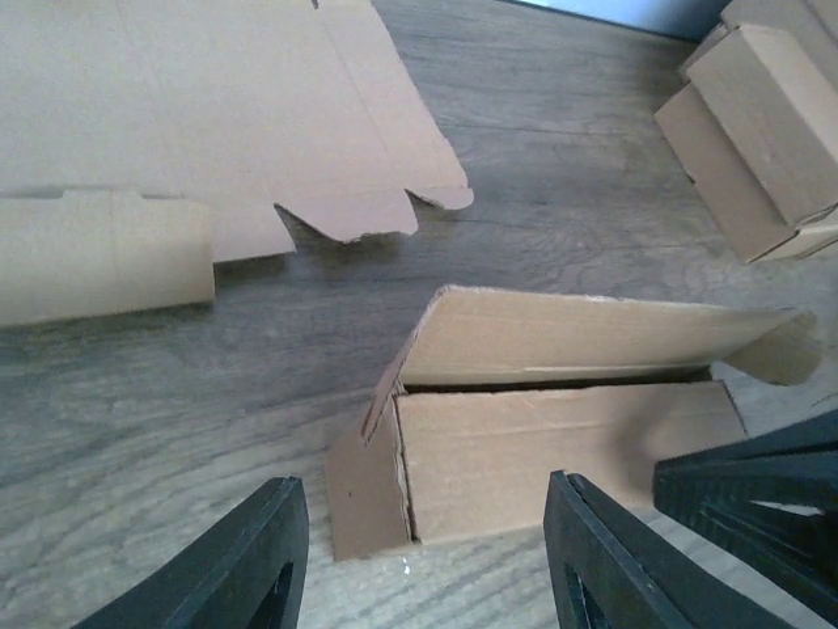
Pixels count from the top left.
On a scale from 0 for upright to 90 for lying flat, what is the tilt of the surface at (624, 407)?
88 degrees
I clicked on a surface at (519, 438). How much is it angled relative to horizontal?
4 degrees
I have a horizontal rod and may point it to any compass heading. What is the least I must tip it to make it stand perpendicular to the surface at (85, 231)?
51 degrees
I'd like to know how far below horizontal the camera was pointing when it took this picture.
55 degrees
